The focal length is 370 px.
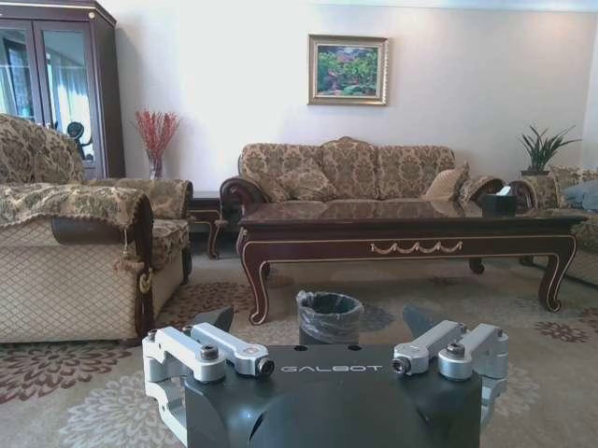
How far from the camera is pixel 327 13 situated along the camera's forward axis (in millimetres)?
3516

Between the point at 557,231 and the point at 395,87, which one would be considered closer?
the point at 557,231

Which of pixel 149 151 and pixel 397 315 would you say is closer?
pixel 397 315

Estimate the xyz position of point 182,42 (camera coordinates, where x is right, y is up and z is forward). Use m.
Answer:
(-1.111, 1.759, 3.445)

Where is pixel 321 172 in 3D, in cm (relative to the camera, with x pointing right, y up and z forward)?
(19.4, 52.2, 338.9)

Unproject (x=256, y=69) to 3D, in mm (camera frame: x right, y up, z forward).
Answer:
(-427, 1540, 3540)

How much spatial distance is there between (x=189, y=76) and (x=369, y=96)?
176.3cm

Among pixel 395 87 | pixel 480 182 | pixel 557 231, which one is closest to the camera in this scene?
pixel 557 231

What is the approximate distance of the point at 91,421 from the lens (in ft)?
3.56

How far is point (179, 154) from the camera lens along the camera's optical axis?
360.9cm

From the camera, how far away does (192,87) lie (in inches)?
138.52

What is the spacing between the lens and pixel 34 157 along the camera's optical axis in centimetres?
175.6

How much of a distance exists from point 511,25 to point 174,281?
402.8 centimetres

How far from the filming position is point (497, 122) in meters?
3.83

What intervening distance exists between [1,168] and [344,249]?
1506 mm

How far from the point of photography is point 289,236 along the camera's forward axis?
1.71m

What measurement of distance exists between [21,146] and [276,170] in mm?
2005

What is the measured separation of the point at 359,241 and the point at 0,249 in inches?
57.34

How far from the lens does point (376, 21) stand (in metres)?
3.57

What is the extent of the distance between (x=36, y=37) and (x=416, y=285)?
349.5 centimetres

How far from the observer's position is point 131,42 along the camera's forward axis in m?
3.40

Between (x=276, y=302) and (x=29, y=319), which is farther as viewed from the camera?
(x=276, y=302)

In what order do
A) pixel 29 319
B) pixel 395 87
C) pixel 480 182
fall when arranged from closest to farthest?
pixel 29 319
pixel 480 182
pixel 395 87
